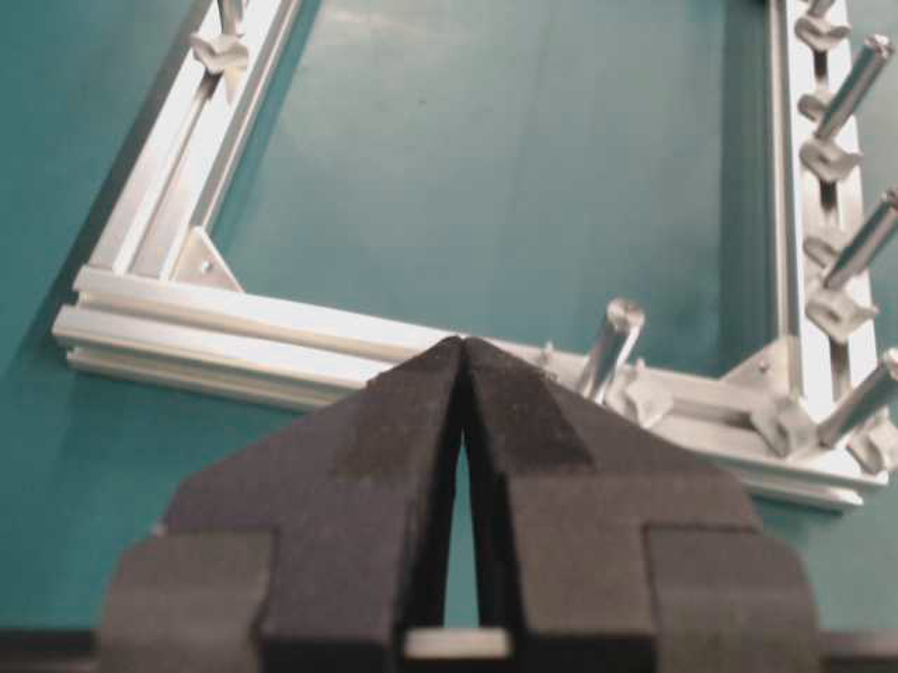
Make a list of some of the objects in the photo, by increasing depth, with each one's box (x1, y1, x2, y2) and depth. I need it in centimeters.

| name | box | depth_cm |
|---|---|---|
| silver metal rod | [577, 299, 645, 402] | 28.0 |
| silver metal rod | [818, 348, 898, 446] | 28.5 |
| silver metal rod | [824, 189, 898, 290] | 32.5 |
| silver aluminum frame | [53, 0, 888, 509] | 33.3 |
| silver metal clamp | [805, 189, 898, 344] | 34.5 |
| silver metal rod | [815, 35, 895, 140] | 35.8 |
| silver metal rod | [768, 3, 803, 336] | 36.4 |
| silver metal clamp | [798, 35, 895, 182] | 38.6 |

